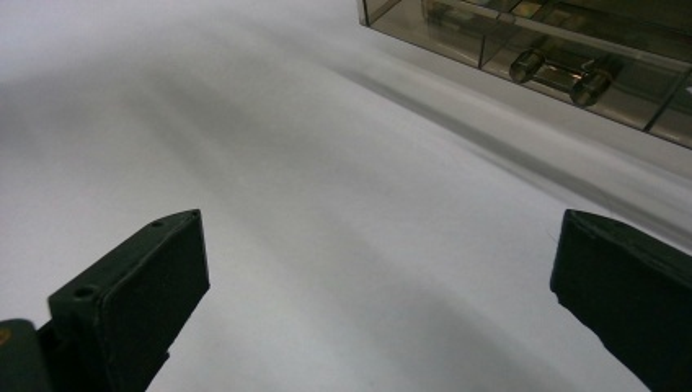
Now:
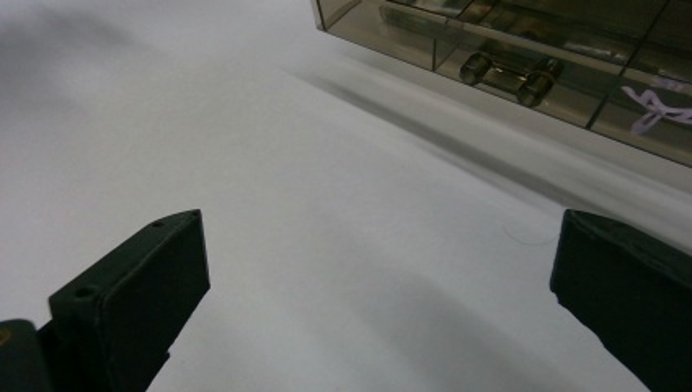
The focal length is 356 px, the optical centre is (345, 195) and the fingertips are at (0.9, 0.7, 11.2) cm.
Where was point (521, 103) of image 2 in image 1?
[574, 102]
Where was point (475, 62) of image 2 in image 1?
[527, 59]
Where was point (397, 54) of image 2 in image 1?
[442, 51]
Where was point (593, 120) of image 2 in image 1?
[652, 123]
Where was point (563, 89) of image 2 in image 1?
[618, 93]
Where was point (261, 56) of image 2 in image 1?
[303, 50]
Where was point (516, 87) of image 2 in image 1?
[570, 85]
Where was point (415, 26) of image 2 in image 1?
[459, 25]
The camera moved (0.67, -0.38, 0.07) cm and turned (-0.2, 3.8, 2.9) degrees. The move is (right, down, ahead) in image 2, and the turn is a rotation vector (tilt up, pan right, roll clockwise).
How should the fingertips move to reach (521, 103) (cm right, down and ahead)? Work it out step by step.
Match in image 1: (574, 102)
Lens distortion: small
Without the rotation = (574, 102) rotated by (0.2, -3.8, -2.9) degrees = (537, 94)
Disparity in x = 537 - 521 = 16 px
Pixels from centre = 537 - 345 = 192 px
Depth = (focal length * move right - pixels from centre * move ahead) / disparity = (356 * 0.67 - 192 * 0.07) / 16 = (238.52 - 13.44) / 16 = 225.08 / 16 = 14.1 cm
Right of the camera = (x - centre x) * depth / focal length = (521 - 345) * 14.1 / 356 = 7.0 cm
Down from the camera = (y - centre y) * depth / focal length = (103 - 195) * 14.1 / 356 = -3.6 cm
From the fingertips = (right, down, depth) - fingertips = (7.0, -3.6, 14.1) - (0.9, 0.7, 11.2) = (6.1, -4.3, 2.9) cm
Between the fingers? no
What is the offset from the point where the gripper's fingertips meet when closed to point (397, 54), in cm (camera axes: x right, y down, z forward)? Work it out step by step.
Match in image 1: (442, 51)
Lens distortion: small
Without the rotation = (442, 51) rotated by (0.2, -3.8, -2.9) degrees = (410, 48)
Disparity in x = 410 - 397 = 13 px
Pixels from centre = 410 - 345 = 65 px
Depth = (focal length * move right - pixels from centre * move ahead) / disparity = (356 * 0.67 - 65 * 0.07) / 13 = (238.52 - 4.55) / 13 = 233.97 / 13 = 18.0 cm
Right of the camera = (x - centre x) * depth / focal length = (397 - 345) * 18.0 / 356 = 2.6 cm
Down from the camera = (y - centre y) * depth / focal length = (54 - 195) * 18.0 / 356 = -7.1 cm
From the fingertips = (right, down, depth) - fingertips = (2.6, -7.1, 18.0) - (0.9, 0.7, 11.2) = (1.7, -7.8, 6.8) cm
Between the fingers? no
